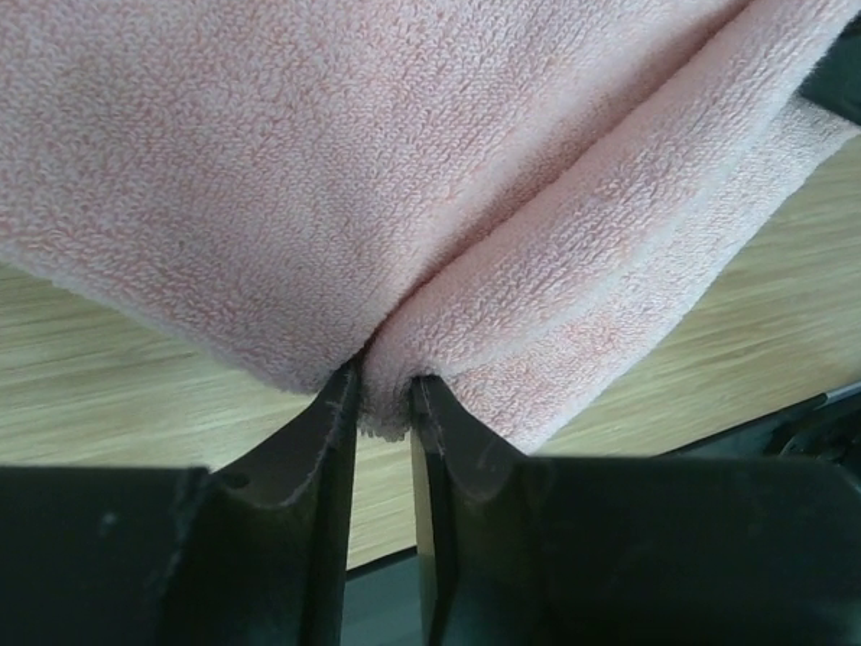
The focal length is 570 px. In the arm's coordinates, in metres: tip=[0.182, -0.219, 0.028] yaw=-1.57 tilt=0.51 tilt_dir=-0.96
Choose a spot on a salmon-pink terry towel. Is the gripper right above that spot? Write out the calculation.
Salmon-pink terry towel: pixel (480, 168)
Spot straight below the gripper: (387, 371)
Offset right in the image: about 0.026 m
Offset up in the image: about 0.051 m
Image right, in the arm's axes = (cos(yaw), sin(yaw)) = (cos(-1.57), sin(-1.57)) = (0.001, -1.000)
Image up, in the arm's axes = (-sin(yaw), cos(yaw)) = (1.000, 0.001)
Move = offset right * image right + offset up * image up = 0.026 * (0.001, -1.000) + 0.051 * (1.000, 0.001) = (0.051, -0.026) m
Goal = tip + move = (0.182, -0.219) + (0.051, -0.026) = (0.233, -0.245) m
Distance to move = sqrt(0.051^2 + (-0.026)^2) = 0.057 m
Lined up (within 0.02 m)? 0.057 >= 0.02, so no
